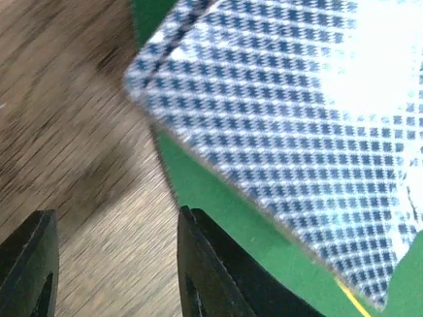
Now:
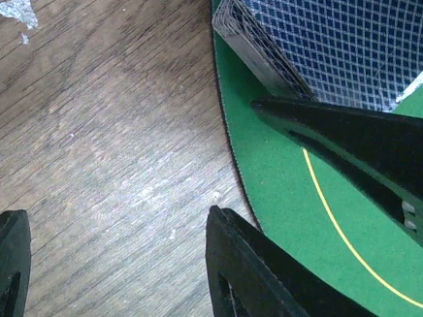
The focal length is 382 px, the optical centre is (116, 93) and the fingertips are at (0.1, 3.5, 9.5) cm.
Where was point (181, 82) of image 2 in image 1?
[112, 187]
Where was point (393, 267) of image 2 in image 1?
out of view
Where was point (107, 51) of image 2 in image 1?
out of view
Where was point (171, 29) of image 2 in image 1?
[82, 117]
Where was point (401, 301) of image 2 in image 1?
out of view
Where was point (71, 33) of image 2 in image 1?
out of view
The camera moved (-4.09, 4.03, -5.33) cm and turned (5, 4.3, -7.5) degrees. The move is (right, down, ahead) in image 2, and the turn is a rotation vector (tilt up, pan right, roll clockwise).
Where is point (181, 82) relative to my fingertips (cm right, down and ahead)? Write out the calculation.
Same point in image 1: (112, 187)
Lens distortion: small
Corrected for the turn = (112, 187) rotated by (-5, -4.3, 7.5) degrees = (68, 220)
Disparity in y = 220 - 82 = 138 px
Pixels from centre = 220 - 93 = 127 px
Depth = (focal length * move down - pixels from centre * move ahead) / disparity = (382 * 4.03 - 127 * (-5.33)) / 138 = (1539.46 - (-676.91)) / 138 = 2216.37 / 138 = 16.1 cm
Right of the camera = (x - centre x) * depth / focal length = (181 - 116) * 16.1 / 382 = 2.7 cm
Down from the camera = (y - centre y) * depth / focal length = (82 - 93) * 16.1 / 382 = -0.5 cm
From the fingertips = (right, down, depth) - fingertips = (2.7, -0.5, 16.1) - (0.1, 3.5, 9.5) = (2.6, -4.0, 6.6) cm
Is that point where the fingertips would close? no
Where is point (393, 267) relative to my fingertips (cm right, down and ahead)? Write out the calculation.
Same point in image 1: out of view, so can't triangulate
Estimated depth ≈ 21.2 cm
Right of the camera ≈ 15.6 cm
Down from the camera ≈ 9.8 cm
From the fingertips = (right, down, depth) - fingertips = (15.6, 9.8, 21.2) - (0.1, 3.5, 9.5) = (15.5, 6.3, 11.7) cm
Is that point where the fingertips would close? no
